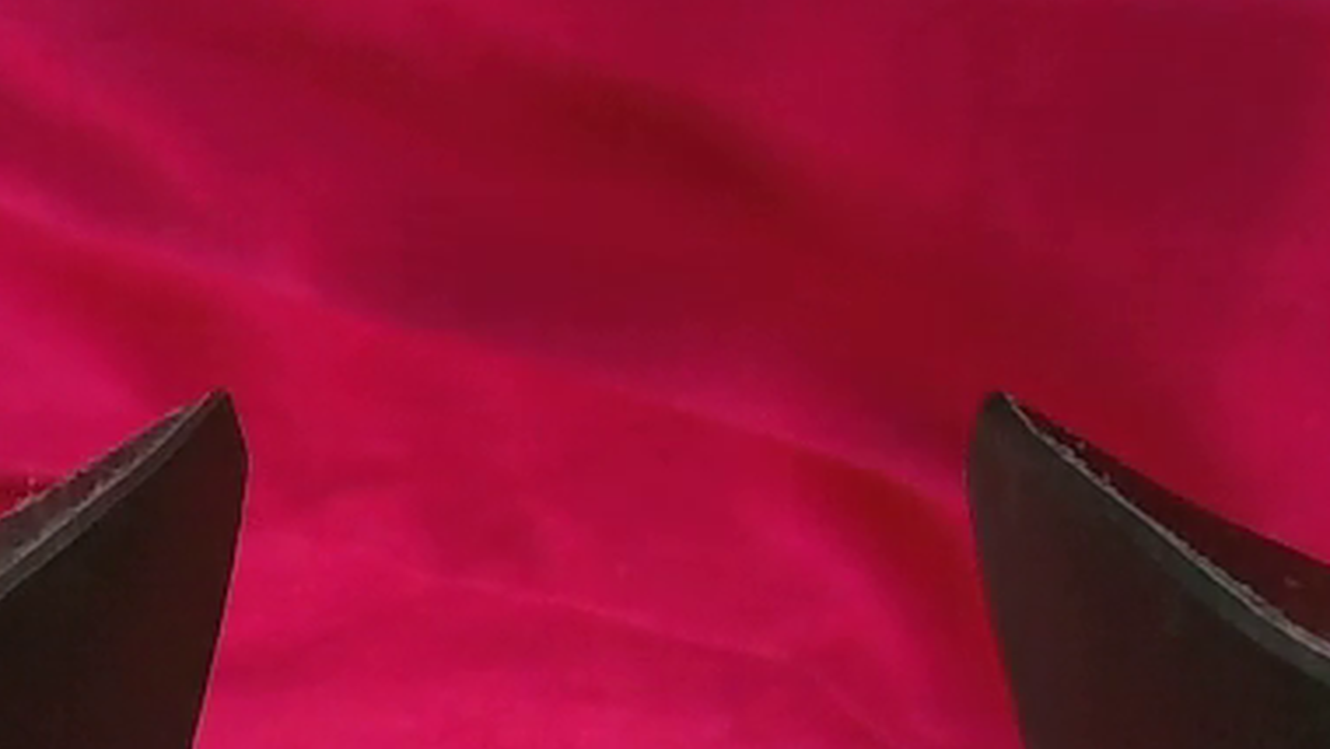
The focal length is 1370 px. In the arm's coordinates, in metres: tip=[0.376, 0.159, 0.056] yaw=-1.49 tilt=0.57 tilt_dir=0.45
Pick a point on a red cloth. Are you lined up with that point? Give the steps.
Red cloth: at (607, 271)
Going straight down, the gripper lands at: (662, 323)
Gap right in the picture ≈ -0.007 m
Gap up in the picture ≈ 0.007 m
Picture right, in the arm's axes = (cos(yaw), sin(yaw)) = (cos(-1.49), sin(-1.49)) = (0.081, -0.997)
Picture up, in the arm's axes = (-sin(yaw), cos(yaw)) = (0.997, 0.081)
Move = gap right · picture right + gap up · picture up = -0.007 · (0.081, -0.997) + 0.007 · (0.997, 0.081) = (0.006, 0.008) m
New position = tip + move = (0.376, 0.159) + (0.006, 0.008) = (0.382, 0.167) m
Length of the move = √(0.006² + 0.008²) = 0.010 m
Lined up (within 0.02 m)? 0.010 < 0.02, so yes
